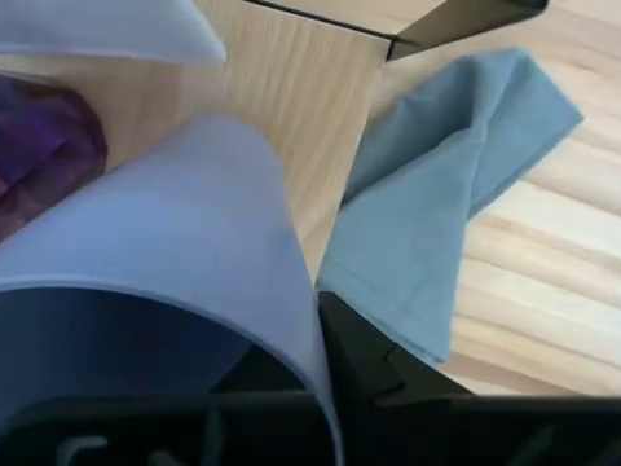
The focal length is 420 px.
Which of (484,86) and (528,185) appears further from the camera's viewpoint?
(528,185)

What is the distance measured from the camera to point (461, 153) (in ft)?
0.731

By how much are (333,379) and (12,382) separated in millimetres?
78

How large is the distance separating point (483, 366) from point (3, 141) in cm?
29.1

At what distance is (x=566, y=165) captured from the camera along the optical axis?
0.783ft

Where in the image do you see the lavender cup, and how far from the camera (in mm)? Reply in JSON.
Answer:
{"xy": [149, 280], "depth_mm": 61}

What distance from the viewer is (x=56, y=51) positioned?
6.51 inches

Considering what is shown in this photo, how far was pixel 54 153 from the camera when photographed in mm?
153

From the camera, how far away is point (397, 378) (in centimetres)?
6.5

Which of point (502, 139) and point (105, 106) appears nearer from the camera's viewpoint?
point (105, 106)

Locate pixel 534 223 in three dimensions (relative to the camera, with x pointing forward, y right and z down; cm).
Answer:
(25.1, 12.8, -0.6)

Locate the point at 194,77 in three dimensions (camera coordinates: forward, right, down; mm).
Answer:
(190, -53, -71)

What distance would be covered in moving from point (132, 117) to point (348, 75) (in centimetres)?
10.4

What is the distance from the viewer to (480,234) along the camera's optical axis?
0.255 m

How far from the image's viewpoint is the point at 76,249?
0.210 ft

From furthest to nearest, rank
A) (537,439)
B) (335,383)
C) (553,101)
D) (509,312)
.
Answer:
(509,312), (553,101), (335,383), (537,439)

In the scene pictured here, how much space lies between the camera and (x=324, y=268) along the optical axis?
0.250 meters

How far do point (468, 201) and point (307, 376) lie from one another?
0.657ft
